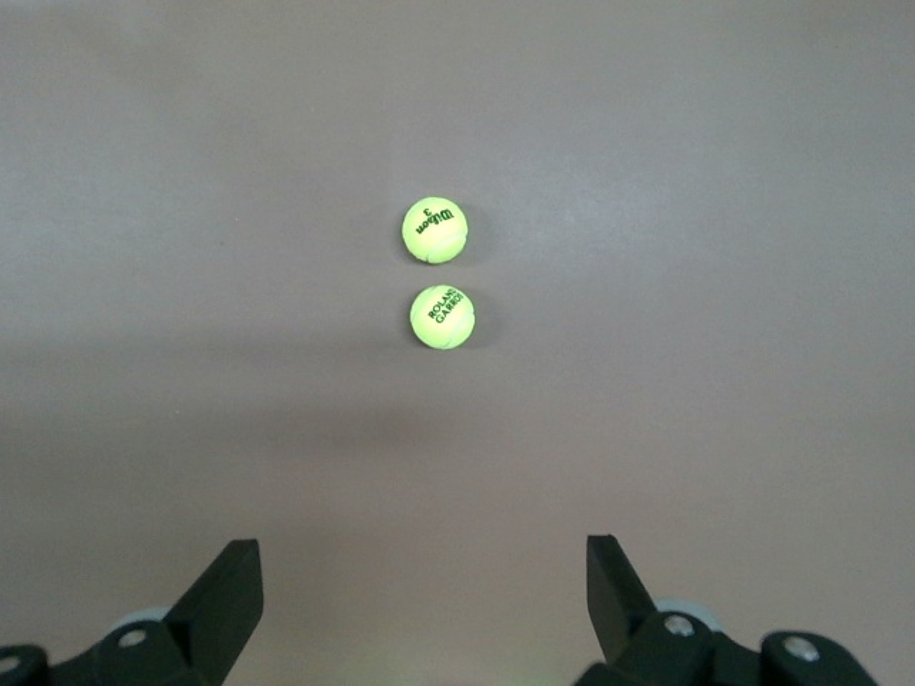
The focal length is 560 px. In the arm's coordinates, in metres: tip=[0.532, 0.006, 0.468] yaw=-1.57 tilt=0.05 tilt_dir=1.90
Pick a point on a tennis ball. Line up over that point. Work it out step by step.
Tennis ball: at (443, 317)
Going straight down, the gripper lands at: (465, 343)
Offset right in the picture ≈ -0.020 m
Offset up in the picture ≈ 0.034 m
Picture right, in the arm's axes = (cos(yaw), sin(yaw)) = (cos(-1.57), sin(-1.57)) = (0.001, -1.000)
Picture up, in the arm's axes = (-sin(yaw), cos(yaw)) = (1.000, 0.001)
Move = offset right × picture right + offset up × picture up = -0.020 × (0.001, -1.000) + 0.034 × (1.000, 0.001) = (0.034, 0.020) m
New position = tip + move = (0.532, 0.006) + (0.034, 0.020) = (0.566, 0.026) m
Distance to move = √(0.034² + 0.020²) = 0.039 m
Lined up already (within 0.02 m)? 0.039 ≥ 0.02, so no
